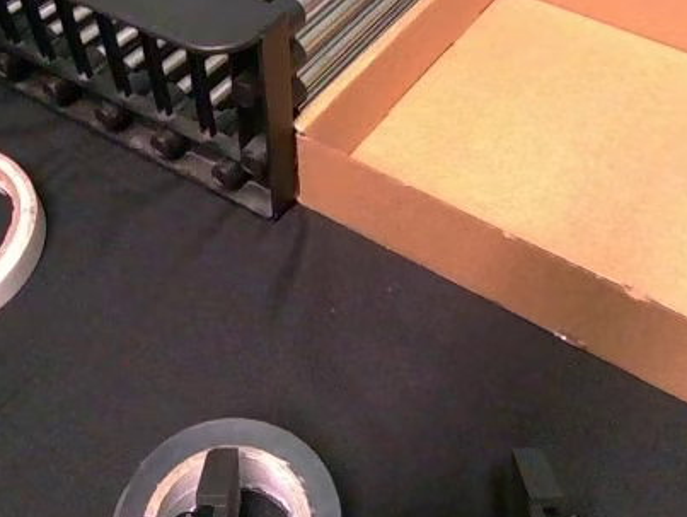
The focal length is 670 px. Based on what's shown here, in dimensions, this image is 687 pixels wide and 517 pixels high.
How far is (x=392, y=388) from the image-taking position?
0.222 m

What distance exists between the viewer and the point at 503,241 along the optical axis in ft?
0.712

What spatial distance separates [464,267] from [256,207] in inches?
3.37

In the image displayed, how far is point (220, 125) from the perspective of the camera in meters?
0.281

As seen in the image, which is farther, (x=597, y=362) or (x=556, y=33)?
(x=556, y=33)

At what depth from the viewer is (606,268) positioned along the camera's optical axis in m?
0.253

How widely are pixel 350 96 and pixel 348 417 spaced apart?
0.408ft

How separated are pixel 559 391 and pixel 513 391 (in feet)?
0.051

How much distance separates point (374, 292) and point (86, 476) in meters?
0.113

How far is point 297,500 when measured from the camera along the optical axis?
188 mm

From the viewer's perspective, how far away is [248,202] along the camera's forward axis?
10.58 inches

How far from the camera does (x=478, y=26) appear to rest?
35.0 cm

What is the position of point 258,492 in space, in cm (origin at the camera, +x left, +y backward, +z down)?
(2.6, -20.0, 7.0)

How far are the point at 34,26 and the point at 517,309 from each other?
227 mm

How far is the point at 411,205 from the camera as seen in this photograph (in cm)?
23.2

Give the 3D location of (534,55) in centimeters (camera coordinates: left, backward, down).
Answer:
(-9.6, -33.5, -10.2)

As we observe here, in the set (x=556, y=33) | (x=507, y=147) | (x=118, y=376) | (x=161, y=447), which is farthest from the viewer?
(x=556, y=33)

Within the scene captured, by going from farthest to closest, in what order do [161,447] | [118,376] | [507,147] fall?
[507,147] → [118,376] → [161,447]

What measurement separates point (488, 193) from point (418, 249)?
0.049 m

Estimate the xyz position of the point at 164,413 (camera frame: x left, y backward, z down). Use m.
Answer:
(0.058, -0.217, 0.050)

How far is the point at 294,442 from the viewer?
0.645 ft

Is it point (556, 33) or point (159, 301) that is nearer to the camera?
point (159, 301)

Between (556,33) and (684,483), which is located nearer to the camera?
(684,483)
